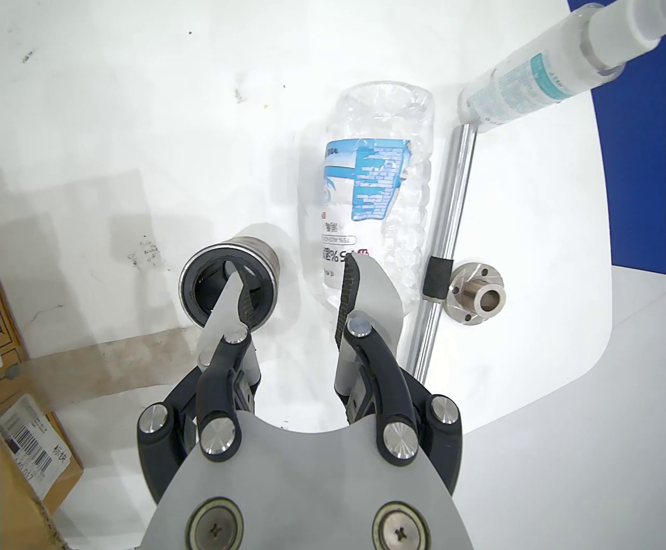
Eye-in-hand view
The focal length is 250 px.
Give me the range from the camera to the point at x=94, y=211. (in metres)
0.182m.
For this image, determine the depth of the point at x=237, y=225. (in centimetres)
19.6cm.
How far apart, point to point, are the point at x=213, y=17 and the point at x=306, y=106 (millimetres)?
90mm.
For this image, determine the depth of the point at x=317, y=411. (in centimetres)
23.5cm.
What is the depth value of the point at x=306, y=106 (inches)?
7.3in.
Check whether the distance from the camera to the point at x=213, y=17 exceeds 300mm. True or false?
False.
